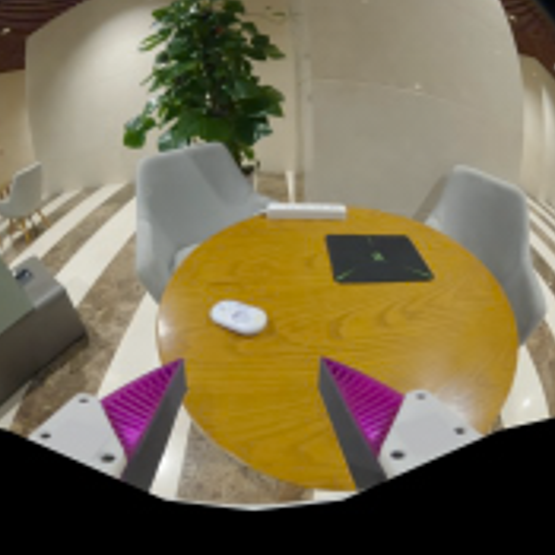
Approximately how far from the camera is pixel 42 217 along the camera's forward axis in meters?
2.622

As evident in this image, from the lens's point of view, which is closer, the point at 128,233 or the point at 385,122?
the point at 385,122

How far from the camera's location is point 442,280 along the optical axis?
575 millimetres

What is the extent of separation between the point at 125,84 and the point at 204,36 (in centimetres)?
264.9

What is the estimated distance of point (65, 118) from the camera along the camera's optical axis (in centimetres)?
284.6

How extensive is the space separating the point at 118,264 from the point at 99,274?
0.184m

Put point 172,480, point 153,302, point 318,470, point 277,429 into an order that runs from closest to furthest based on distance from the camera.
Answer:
point 318,470
point 277,429
point 172,480
point 153,302

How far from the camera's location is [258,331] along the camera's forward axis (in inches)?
18.82

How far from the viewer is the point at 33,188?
6.746 ft

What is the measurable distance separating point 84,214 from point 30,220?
976 mm

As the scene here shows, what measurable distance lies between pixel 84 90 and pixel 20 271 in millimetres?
3363

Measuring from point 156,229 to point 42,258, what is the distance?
207.8 cm

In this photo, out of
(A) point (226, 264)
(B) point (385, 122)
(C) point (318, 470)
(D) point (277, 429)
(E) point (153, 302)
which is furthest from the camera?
(E) point (153, 302)

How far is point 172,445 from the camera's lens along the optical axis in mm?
959

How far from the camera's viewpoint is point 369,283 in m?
0.575

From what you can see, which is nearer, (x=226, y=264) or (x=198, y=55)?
(x=226, y=264)

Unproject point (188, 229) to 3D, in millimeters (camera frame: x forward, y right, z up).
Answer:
(1299, -433, 231)

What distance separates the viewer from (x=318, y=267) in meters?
0.624

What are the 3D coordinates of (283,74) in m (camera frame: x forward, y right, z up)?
(2.711, 0.132, 2.445)

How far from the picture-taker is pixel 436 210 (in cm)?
114.8

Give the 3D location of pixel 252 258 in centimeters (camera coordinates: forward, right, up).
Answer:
(65.8, -6.0, 4.5)

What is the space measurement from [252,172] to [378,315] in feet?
5.920

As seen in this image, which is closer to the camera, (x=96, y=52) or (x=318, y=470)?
(x=318, y=470)
